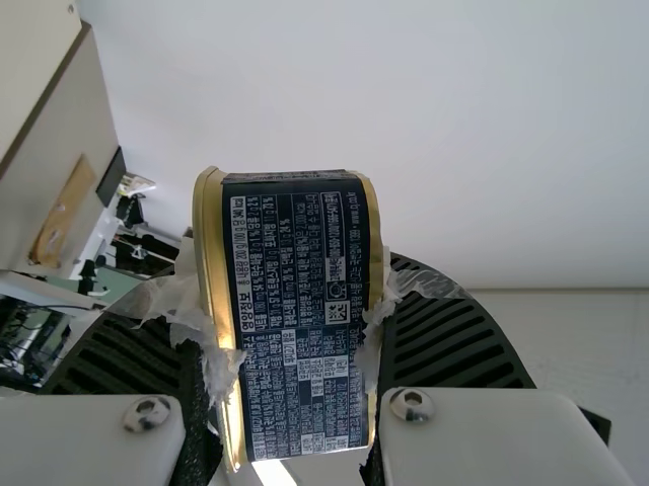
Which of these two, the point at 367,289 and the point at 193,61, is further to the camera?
the point at 193,61

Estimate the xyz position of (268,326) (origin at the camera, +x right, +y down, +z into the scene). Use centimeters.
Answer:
(-1.5, 2.3, 10.2)

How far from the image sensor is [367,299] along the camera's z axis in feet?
0.342

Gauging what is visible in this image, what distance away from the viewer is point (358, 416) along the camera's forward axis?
0.113m

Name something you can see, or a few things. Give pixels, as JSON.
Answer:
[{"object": "white padding", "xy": [194, 313]}]

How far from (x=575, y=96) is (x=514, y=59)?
5.01 inches

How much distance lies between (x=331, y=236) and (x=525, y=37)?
2.113 ft

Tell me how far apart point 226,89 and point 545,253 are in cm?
87.9

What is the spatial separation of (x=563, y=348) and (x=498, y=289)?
0.328 meters

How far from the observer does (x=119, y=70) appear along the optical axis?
918mm

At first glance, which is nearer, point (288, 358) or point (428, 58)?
point (288, 358)

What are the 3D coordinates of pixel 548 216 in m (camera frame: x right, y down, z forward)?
(0.512, -0.047, 0.900)

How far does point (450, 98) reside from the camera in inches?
27.80

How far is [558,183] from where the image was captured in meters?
0.810

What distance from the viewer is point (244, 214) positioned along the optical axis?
0.096 metres

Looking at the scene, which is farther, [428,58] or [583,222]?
[583,222]

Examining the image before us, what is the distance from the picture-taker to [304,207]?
0.098 meters

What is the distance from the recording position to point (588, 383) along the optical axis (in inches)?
33.81
